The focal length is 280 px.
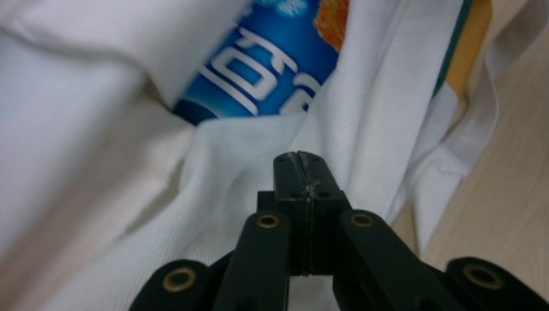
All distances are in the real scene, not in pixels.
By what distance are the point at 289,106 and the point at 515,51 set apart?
29.5cm

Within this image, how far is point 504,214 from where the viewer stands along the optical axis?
0.19 meters

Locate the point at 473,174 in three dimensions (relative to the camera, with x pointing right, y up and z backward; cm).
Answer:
(14.7, -1.4, -20.7)

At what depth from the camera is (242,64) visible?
5.41 inches

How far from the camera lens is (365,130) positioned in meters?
0.12

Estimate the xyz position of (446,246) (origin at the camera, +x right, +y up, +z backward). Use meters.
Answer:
(0.110, -0.058, -0.179)

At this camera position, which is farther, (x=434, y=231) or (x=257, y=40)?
(x=434, y=231)

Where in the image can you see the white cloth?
(97, 130)

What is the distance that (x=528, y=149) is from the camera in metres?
0.22

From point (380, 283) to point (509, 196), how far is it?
8.40 inches

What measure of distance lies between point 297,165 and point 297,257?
35 mm

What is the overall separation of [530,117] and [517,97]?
0.84 inches

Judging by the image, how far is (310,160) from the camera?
108 mm

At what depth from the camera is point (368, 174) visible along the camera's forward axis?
11.6 cm

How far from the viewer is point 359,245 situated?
62 mm

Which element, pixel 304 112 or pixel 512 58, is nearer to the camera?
pixel 304 112

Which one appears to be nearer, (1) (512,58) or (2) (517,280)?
(2) (517,280)

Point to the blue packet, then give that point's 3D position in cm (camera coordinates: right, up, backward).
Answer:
(272, 71), at (-0.1, 4.1, -13.7)

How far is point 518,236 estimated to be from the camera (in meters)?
0.19
